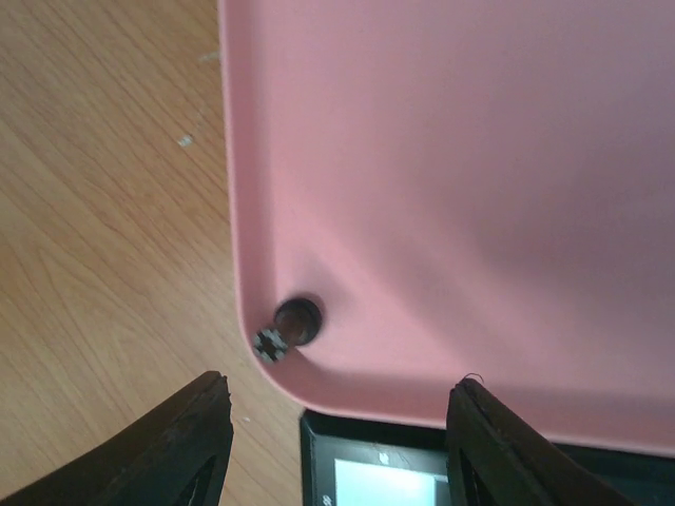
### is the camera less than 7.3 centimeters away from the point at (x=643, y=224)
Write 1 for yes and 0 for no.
0

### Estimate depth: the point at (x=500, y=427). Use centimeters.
Roughly 6.9 centimeters.

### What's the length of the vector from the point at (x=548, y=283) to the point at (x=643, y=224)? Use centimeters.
The distance is about 3.0 centimeters.

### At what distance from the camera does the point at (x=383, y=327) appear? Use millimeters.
141 millimeters, roughly.

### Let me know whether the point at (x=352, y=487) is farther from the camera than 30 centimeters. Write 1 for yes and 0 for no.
0

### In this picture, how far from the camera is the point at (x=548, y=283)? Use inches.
Estimated at 4.9 inches.

